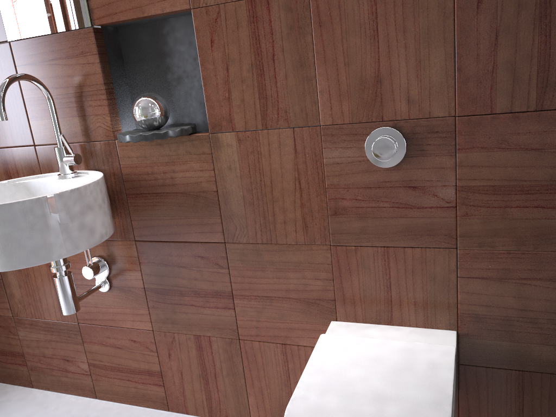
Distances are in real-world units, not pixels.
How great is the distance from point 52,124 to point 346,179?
877 mm

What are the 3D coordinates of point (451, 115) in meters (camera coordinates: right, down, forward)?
(0.39, -0.21, 1.09)

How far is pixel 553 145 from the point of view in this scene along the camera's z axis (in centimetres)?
103

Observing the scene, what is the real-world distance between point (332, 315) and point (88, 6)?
1.09 m

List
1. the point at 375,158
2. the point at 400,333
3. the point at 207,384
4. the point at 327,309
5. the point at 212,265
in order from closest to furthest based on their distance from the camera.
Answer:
the point at 375,158 < the point at 400,333 < the point at 327,309 < the point at 212,265 < the point at 207,384

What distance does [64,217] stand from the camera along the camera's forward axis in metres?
1.20

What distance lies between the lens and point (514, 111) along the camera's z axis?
40.7 inches

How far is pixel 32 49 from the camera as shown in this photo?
1.44m

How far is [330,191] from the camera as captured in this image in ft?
4.05

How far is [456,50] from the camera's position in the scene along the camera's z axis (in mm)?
1038

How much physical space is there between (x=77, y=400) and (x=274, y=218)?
3.68 feet

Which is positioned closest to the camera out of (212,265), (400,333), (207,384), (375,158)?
(375,158)

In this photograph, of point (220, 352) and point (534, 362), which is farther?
point (220, 352)

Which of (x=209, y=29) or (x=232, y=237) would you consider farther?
(x=232, y=237)

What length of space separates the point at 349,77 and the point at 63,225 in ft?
2.59

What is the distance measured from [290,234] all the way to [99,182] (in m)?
0.54

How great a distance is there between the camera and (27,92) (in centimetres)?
149

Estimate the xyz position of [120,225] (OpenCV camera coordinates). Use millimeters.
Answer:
(-494, 54, 1513)

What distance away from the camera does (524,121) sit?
3.39 ft

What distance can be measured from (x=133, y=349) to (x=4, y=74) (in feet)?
3.22

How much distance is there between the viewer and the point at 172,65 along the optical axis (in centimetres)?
142

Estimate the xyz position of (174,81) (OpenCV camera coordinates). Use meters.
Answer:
(-0.31, -0.38, 1.44)

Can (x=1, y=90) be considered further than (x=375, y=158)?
Yes
